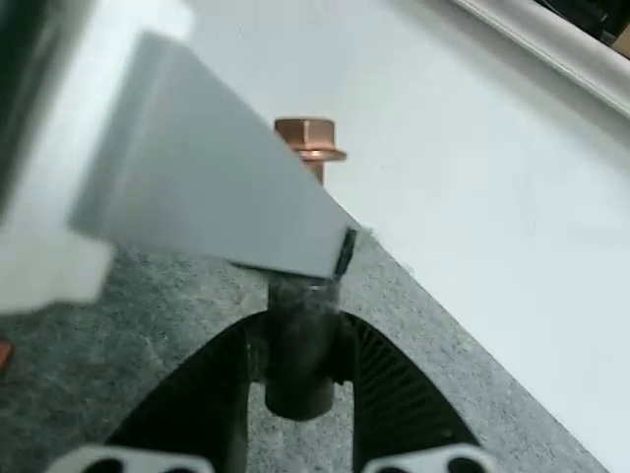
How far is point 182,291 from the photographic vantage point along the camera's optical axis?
0.274 m

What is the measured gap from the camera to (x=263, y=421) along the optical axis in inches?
9.22

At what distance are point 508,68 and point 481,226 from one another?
0.148 meters

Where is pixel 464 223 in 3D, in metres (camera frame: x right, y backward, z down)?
(0.139, -0.449, -0.014)

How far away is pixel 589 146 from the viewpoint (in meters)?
0.386

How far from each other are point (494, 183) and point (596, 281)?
12.3 centimetres

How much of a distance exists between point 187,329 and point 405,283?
262mm

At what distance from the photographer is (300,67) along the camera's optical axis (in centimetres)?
53.5

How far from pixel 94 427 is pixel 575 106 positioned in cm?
41.9

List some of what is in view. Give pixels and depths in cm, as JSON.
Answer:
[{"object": "dark sleeve", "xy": [300, 360], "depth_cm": 10.4}]

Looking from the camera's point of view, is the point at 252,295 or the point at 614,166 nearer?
the point at 252,295

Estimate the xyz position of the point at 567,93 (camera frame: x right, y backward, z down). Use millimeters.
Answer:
(210, -389, -125)

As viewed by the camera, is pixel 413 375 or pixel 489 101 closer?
pixel 413 375

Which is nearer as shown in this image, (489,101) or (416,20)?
(489,101)

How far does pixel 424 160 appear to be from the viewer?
0.464 meters

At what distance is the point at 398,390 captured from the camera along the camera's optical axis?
8.9 centimetres

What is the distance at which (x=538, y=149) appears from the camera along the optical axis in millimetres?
407

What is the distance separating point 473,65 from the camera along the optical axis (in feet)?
1.408
